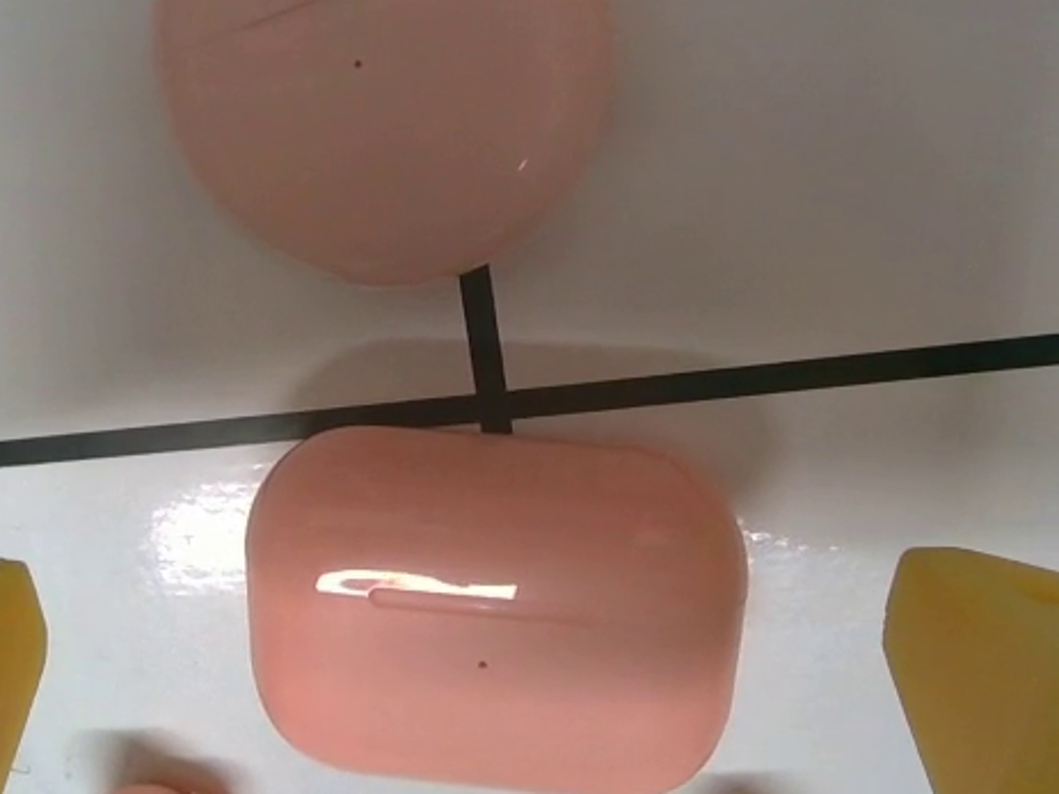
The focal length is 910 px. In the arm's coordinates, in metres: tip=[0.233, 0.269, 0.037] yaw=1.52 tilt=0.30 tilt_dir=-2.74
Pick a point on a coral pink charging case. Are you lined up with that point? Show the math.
Coral pink charging case: at (495, 602)
Spot straight below the gripper: (474, 541)
Gap right in the image: about 0.002 m
Gap up in the image: about -0.006 m
Image right, in the arm's axes = (cos(yaw), sin(yaw)) = (cos(1.52), sin(1.52)) = (0.051, 0.999)
Image up, in the arm's axes = (-sin(yaw), cos(yaw)) = (-0.999, 0.051)
Move = gap right * image right + gap up * image up = 0.002 * (0.051, 0.999) + (-0.006) * (-0.999, 0.051) = (0.006, 0.002) m
Goal = tip + move = (0.233, 0.269) + (0.006, 0.002) = (0.239, 0.271) m
Length of the move = sqrt(0.006^2 + 0.002^2) = 0.006 m
Lined up (within 0.02 m)? 0.006 < 0.02, so yes
